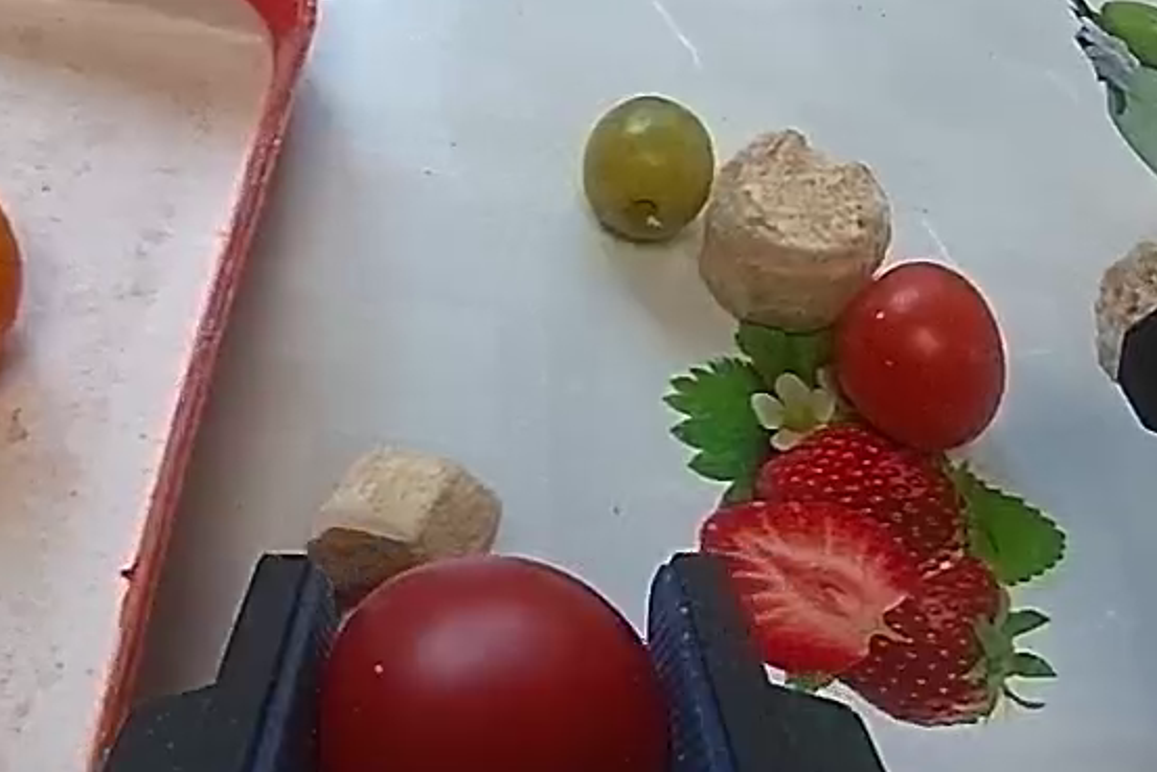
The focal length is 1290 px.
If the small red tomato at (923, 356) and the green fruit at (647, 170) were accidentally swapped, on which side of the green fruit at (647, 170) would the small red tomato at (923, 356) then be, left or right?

Left

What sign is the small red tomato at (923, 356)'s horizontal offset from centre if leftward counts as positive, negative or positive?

Negative

